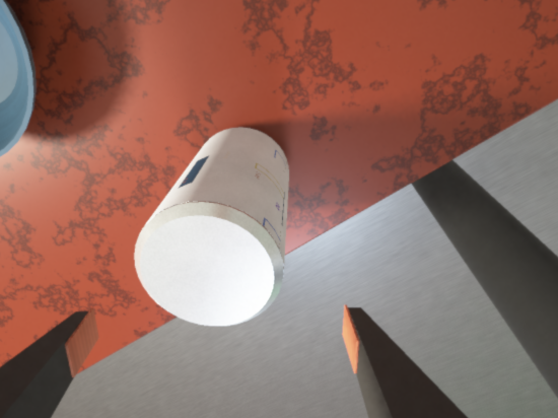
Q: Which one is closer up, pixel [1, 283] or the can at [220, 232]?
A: The can at [220, 232].
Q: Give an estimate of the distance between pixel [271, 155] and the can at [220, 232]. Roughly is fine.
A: Approximately 3 inches.
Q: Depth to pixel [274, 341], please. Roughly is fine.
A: Approximately 52 inches.
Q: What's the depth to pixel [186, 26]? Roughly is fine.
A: Approximately 9 inches.
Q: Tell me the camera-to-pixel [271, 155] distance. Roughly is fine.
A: Approximately 9 inches.
